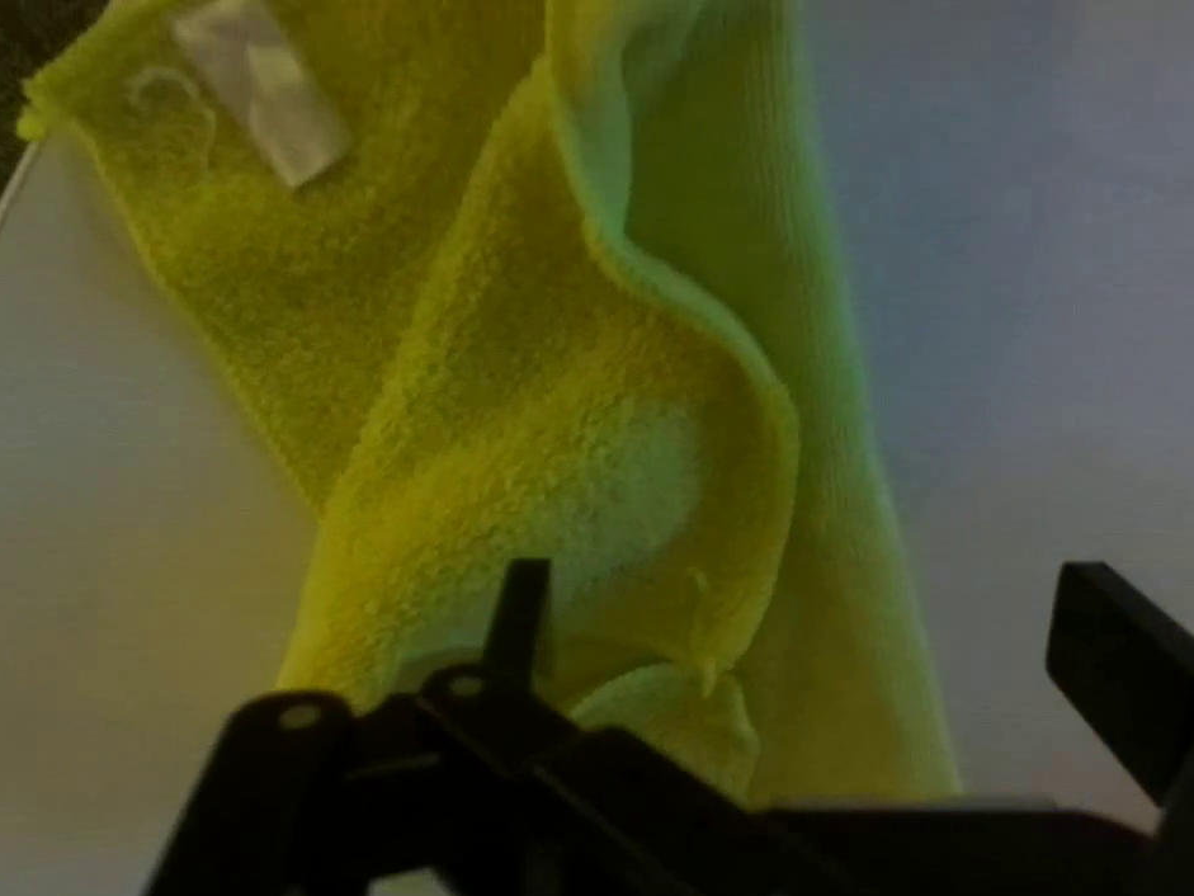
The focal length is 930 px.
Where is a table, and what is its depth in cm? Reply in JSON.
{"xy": [1082, 254], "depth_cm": 22.3}
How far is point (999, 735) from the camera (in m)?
0.28
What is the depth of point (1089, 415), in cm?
24.1
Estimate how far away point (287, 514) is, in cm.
23.7
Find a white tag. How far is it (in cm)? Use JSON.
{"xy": [265, 95], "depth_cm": 19.3}
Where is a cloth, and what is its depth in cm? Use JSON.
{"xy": [575, 420], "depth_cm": 20.3}
